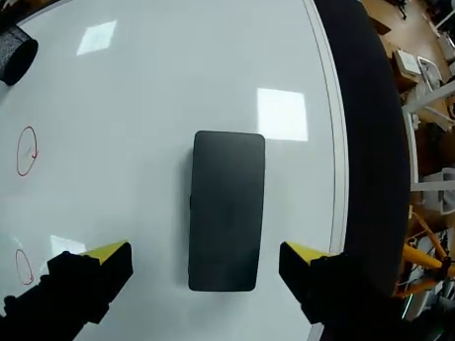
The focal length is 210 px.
**Tapping the red circle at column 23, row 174 on its left edge sends it which way, away from the centre or toward the centre of the image?**
toward the centre

**If a reach ended at the dark rectangular block eraser instead of the red circle, which way must the arm go to fix it, right or left?**
left

